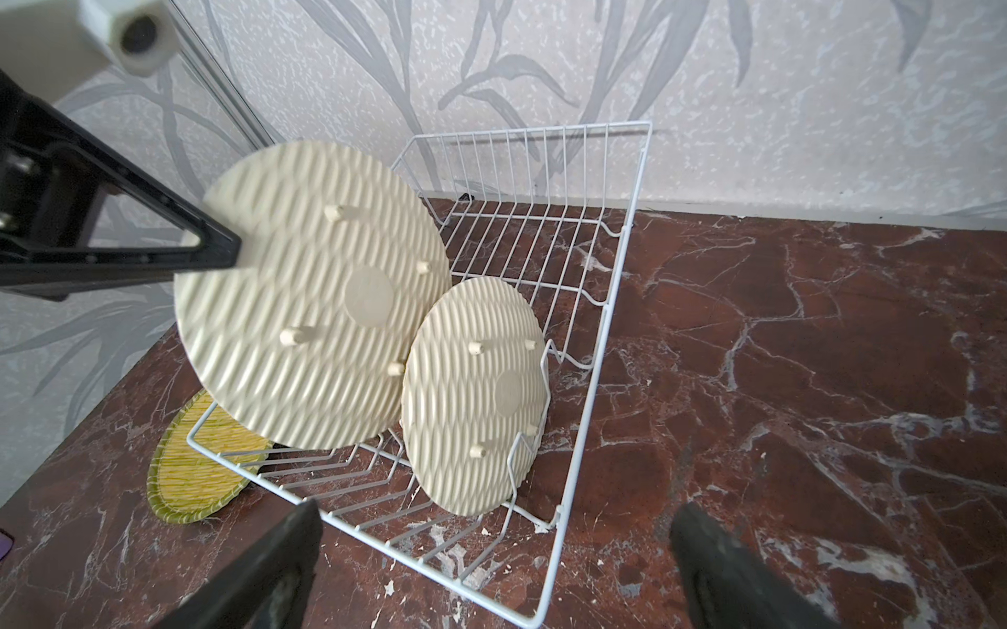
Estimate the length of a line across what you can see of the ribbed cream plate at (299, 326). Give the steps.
Actual size: about 16.3 cm
Opposite edges: (253, 430), (361, 153)
Size in the image = sqrt((361 - 253)^2 + (430 - 153)^2) = 297 px
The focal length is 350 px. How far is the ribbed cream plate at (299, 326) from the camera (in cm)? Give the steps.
Depth = focal length * actual size / size in the image = 350 * 16.3 / 297 = 19.2 cm
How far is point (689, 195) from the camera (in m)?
0.493
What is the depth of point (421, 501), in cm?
34.8
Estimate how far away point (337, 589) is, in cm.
32.4
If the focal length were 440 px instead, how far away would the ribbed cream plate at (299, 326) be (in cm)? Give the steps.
Depth = focal length * actual size / size in the image = 440 * 16.3 / 297 = 24.1 cm
